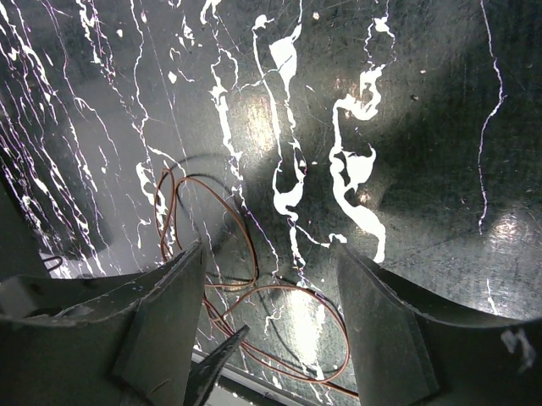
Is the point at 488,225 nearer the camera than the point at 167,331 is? no
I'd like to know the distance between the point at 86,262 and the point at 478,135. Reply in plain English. The point at 86,262 and the point at 478,135 are 43.6 cm apart.
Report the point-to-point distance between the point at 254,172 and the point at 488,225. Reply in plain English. Taking depth into account, the point at 254,172 and the point at 488,225 are 11.9 cm apart.
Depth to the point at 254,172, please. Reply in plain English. Looking through the camera, the point at 254,172 is about 19.5 cm away.
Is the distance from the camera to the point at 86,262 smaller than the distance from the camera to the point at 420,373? no
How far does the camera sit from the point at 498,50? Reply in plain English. In this image, the depth of the point at 498,50 is roughly 11.1 cm.
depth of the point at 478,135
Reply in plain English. The depth of the point at 478,135 is 12.4 cm.
